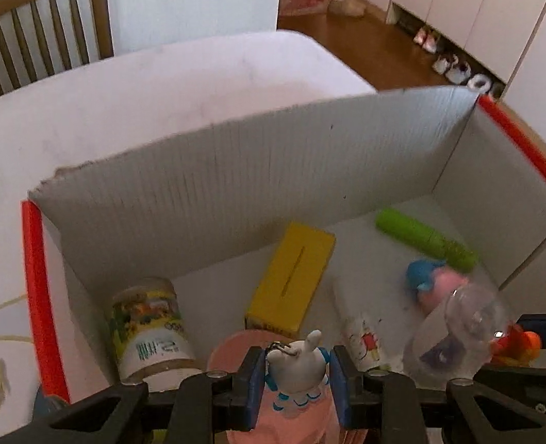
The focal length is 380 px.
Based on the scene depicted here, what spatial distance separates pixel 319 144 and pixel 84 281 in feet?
0.52

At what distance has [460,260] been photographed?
25.7cm

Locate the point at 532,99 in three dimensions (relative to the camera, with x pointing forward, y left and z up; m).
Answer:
(1.515, -1.248, 0.641)

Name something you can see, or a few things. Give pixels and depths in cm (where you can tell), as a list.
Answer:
- labelled jar [151,327]: 18.5 cm
- green tube [424,237]: 26.5 cm
- white table [94,126]: 34.5 cm
- white cardboard box [248,167]: 20.8 cm
- yellow block [293,275]: 22.1 cm
- clear cup [461,332]

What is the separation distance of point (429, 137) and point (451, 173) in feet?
0.16

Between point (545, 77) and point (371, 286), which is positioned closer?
point (371, 286)

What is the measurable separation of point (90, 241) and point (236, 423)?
0.442 ft

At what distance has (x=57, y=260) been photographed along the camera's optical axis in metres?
0.15

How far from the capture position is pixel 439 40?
6.544 ft

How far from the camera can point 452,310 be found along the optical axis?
17.2 centimetres

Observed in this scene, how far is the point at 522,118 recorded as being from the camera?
1.61 meters

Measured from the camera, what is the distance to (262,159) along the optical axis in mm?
207

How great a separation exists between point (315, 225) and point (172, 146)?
0.432 ft

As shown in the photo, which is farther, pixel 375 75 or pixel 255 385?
pixel 375 75

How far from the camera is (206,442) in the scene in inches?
2.59

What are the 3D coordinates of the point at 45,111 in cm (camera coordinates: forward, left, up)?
(36.1, 25.0, 12.8)

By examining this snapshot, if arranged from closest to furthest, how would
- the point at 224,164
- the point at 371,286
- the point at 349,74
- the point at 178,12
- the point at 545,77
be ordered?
1. the point at 224,164
2. the point at 371,286
3. the point at 349,74
4. the point at 178,12
5. the point at 545,77

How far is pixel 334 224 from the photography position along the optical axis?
0.929 feet
